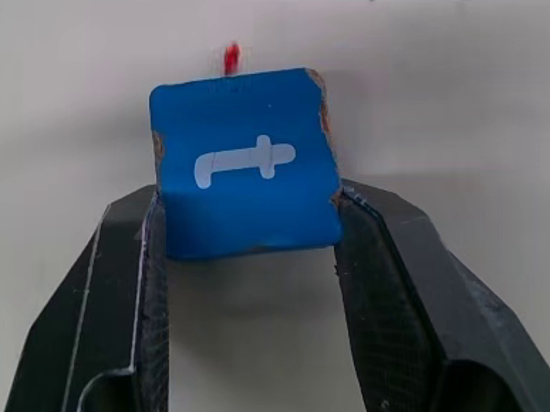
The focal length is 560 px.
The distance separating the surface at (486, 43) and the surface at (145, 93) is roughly 7.2 cm.
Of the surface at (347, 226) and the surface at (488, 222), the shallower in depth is the surface at (347, 226).
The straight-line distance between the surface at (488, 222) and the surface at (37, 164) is 8.9 cm.
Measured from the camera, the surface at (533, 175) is 11.7 cm away.
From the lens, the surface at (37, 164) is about 10.7 cm away.
